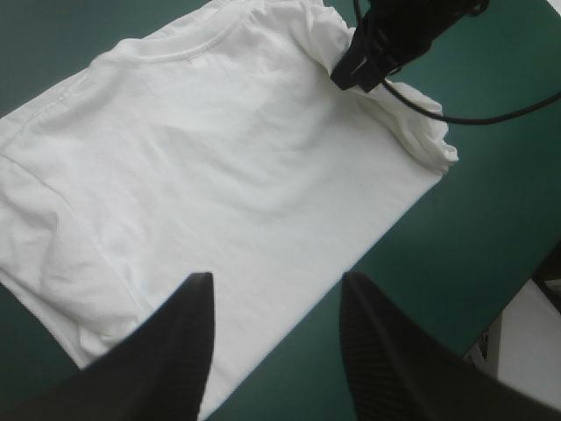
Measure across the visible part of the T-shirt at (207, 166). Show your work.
Physical span ≈ 40.8 cm
Opposite edges: (45, 325), (350, 29)
Apparent span = √((350 − 45)² + (325 − 29)²) = 425 px
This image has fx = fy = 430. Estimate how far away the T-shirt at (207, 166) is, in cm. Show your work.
Distance from the camera = focal length × physical span ÷ apparent span = 430 × 40.8 ÷ 425 = 41.3 cm
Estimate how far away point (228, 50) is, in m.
0.46
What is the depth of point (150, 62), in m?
0.43
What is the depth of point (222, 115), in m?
0.44
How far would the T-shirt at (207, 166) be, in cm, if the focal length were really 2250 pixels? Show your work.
Distance from the camera = focal length × physical span ÷ apparent span = 2250 × 40.8 ÷ 425 = 216.0 cm
